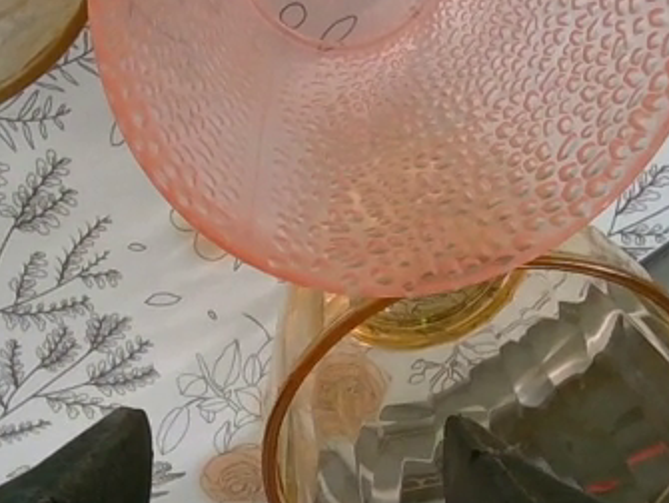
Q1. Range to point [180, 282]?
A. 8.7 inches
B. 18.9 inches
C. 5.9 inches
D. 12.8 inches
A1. A.

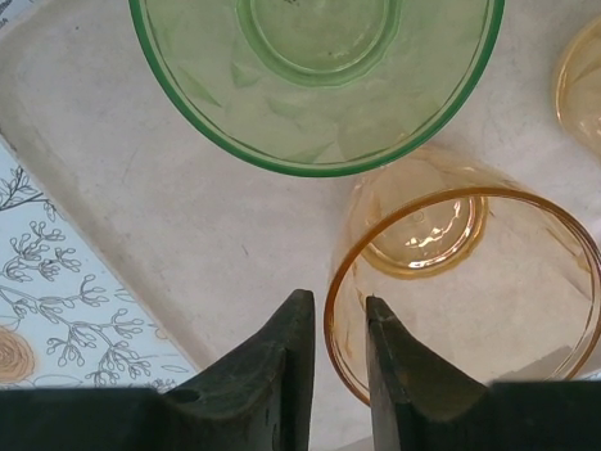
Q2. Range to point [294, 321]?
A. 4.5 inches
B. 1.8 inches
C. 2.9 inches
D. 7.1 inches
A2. A.

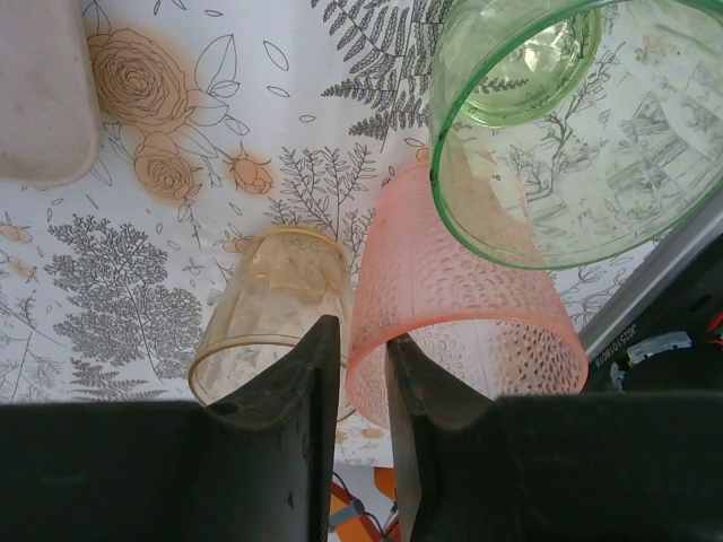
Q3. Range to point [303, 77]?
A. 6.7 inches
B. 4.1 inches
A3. A.

